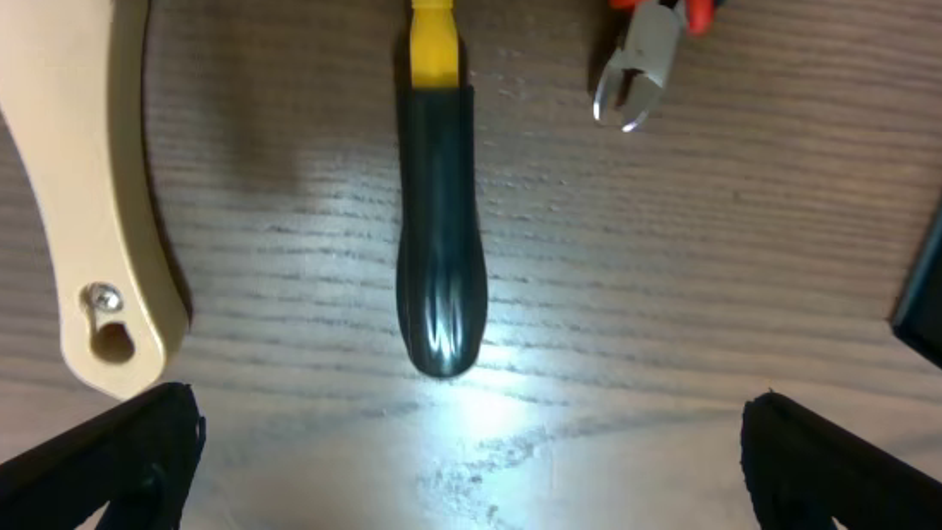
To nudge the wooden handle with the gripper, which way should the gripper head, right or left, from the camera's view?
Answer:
left
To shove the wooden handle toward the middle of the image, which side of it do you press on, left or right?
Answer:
left
